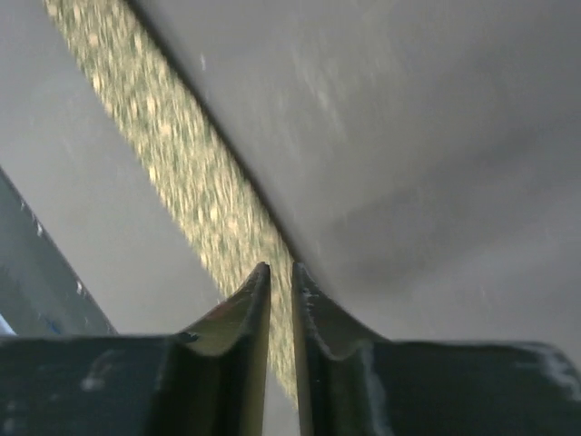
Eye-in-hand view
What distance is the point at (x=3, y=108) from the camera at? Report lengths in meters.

0.239 meters, roughly.

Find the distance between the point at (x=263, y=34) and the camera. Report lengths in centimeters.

The point at (x=263, y=34) sits about 16.4 centimeters away.

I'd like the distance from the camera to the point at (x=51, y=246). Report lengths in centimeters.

Roughly 27.1 centimeters from the viewpoint.

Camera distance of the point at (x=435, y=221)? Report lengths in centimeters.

Approximately 16.7 centimeters.

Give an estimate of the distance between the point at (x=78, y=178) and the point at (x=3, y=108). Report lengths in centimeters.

Looks like 7.1 centimeters.

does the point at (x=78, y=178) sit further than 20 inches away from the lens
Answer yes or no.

no

